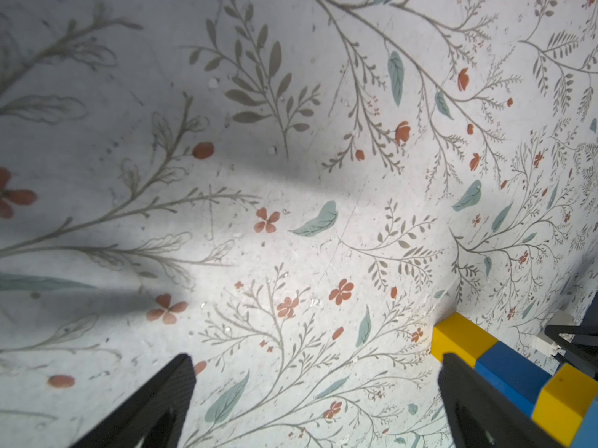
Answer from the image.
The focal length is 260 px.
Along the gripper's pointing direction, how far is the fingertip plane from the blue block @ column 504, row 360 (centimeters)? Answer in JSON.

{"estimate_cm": 6.7}

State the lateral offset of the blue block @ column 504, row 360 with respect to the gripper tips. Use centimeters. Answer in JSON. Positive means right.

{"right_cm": 14.6}

